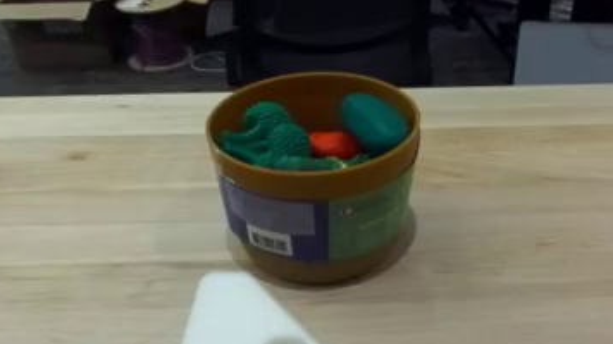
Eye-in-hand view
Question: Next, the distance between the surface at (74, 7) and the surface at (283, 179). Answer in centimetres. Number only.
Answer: 279.1

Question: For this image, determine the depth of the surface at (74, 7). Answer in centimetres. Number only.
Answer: 287.6

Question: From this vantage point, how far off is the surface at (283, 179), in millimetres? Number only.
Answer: 364

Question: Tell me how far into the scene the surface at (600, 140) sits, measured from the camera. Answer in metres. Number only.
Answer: 0.557

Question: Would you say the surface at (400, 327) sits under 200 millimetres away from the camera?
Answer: no

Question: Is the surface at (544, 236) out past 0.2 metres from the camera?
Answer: yes

